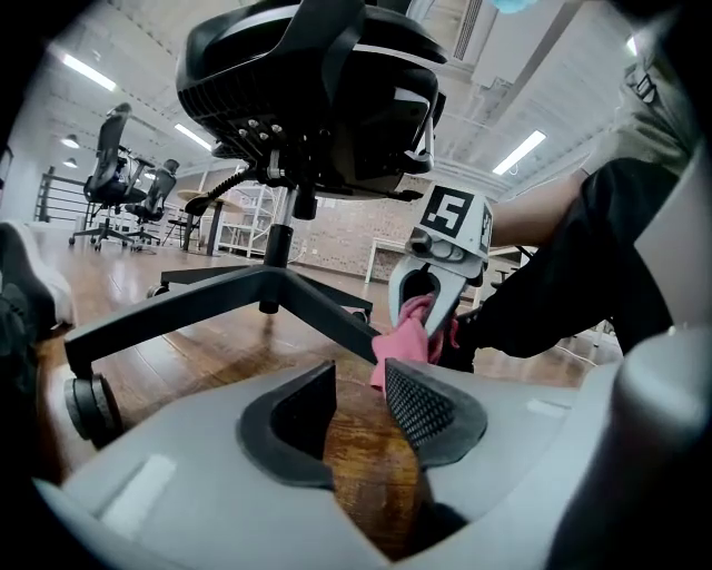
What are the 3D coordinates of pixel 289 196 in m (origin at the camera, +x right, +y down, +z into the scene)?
(-0.141, -0.178, 0.317)

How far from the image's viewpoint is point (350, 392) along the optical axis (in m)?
0.248

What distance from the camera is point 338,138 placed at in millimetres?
235

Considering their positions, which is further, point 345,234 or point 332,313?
point 345,234

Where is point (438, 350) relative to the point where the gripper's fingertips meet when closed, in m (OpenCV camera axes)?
(0.094, 0.033, 0.081)

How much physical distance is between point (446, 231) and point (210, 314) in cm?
32.3

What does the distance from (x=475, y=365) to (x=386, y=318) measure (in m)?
0.439

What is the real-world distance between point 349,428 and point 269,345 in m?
0.240

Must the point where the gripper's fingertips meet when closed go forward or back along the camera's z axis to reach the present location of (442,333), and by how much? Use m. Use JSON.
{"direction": "forward", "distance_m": 0.082}

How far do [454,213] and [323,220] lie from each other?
3574 mm

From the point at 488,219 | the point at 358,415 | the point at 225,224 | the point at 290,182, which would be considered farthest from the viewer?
the point at 225,224

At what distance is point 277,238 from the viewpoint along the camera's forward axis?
318 mm

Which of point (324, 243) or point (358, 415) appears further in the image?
point (324, 243)

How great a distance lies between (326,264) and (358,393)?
331.3 centimetres

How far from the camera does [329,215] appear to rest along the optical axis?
11.156 ft

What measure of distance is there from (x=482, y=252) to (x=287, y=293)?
0.958 feet

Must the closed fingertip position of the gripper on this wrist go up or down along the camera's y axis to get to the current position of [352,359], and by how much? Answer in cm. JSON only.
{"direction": "down", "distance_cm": 12.1}

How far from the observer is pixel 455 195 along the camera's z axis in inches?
6.08

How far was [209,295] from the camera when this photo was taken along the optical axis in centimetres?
19.1

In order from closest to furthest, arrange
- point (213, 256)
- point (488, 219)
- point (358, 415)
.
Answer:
point (488, 219), point (358, 415), point (213, 256)

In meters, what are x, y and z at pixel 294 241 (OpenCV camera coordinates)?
(-1.377, -0.880, 3.487)

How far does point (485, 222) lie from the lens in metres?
0.149

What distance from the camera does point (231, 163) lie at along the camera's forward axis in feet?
10.920

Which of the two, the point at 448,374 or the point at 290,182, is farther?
the point at 290,182

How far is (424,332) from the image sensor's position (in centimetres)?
18.2

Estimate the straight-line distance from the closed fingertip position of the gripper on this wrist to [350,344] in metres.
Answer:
0.136

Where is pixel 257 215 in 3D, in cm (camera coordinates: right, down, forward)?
(-201.5, -133.2, 298.0)
